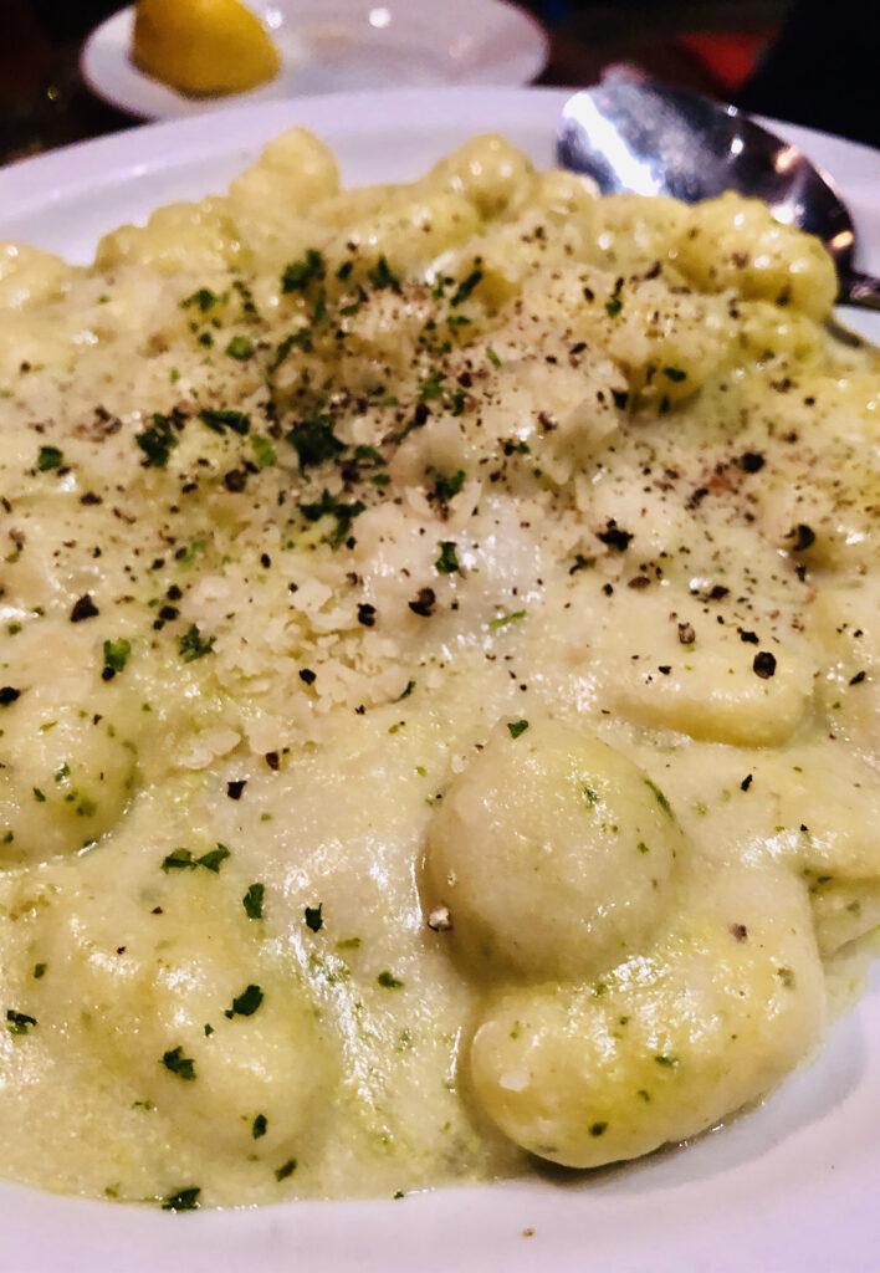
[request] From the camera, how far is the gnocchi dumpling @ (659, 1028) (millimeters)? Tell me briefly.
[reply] That's 121 mm.
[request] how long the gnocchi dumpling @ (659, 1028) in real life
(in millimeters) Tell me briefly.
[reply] 30 mm end to end.
